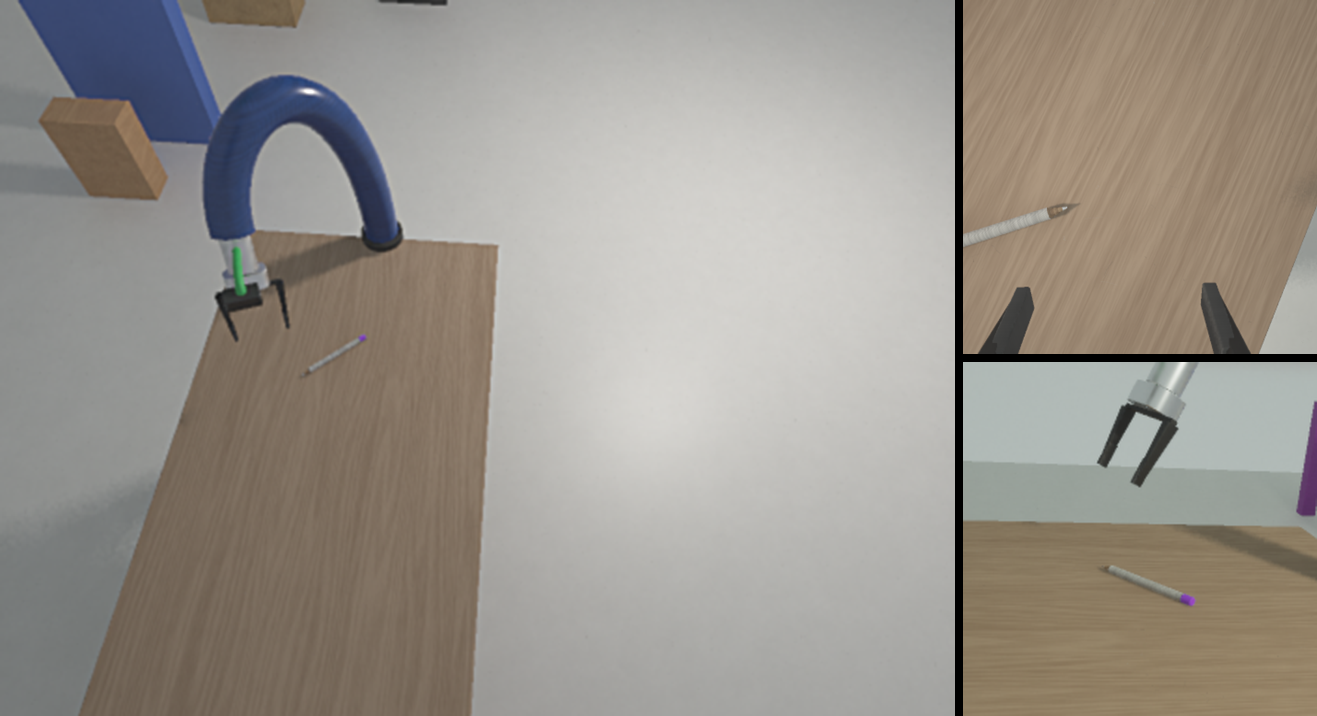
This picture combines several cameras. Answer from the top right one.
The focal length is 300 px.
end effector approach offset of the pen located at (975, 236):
0.089m
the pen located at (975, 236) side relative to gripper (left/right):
left
